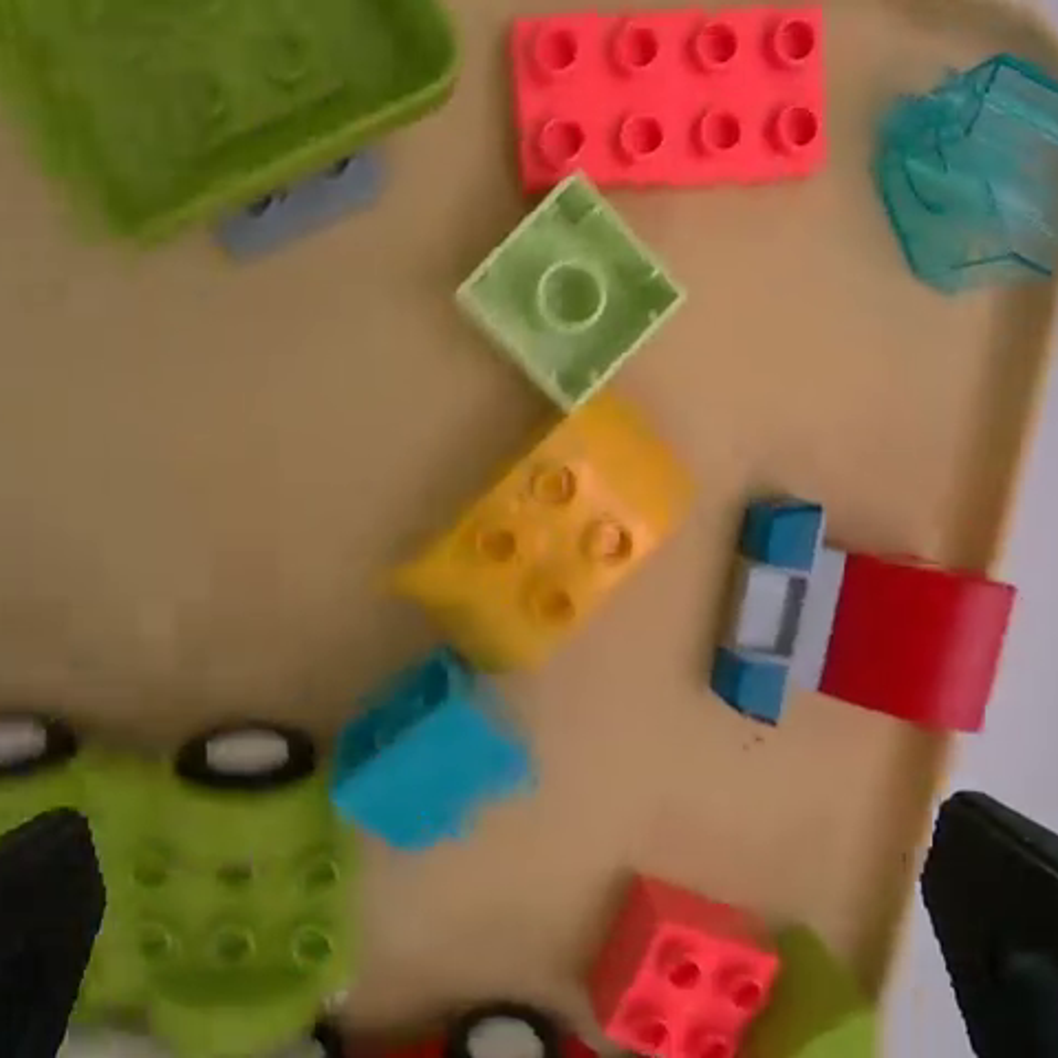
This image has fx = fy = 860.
Would a person facing the camera see the blue block at pixel x=426, y=757 to the right of the red brick at pixel x=671, y=93?
=> yes
If the image is rotated 180 degrees, which side of the red brick at pixel x=671, y=93 does the blue block at pixel x=426, y=757 end up on: left or right?
=> right
